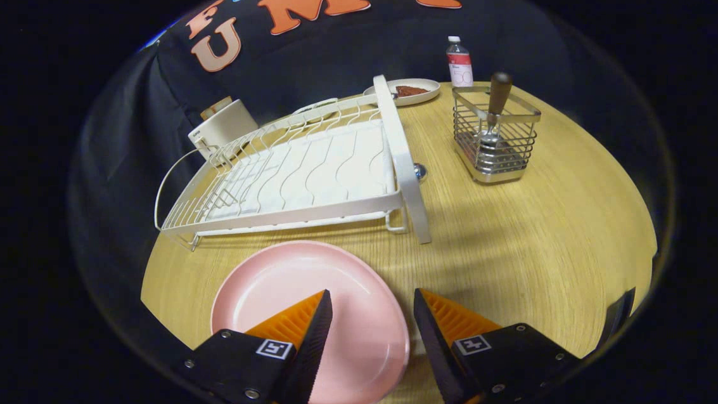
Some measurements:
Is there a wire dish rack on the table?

Yes, there is.

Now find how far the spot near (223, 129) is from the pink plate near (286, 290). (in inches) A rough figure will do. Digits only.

19

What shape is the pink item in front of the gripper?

Round

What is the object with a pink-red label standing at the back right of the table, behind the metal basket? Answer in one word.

Bottle

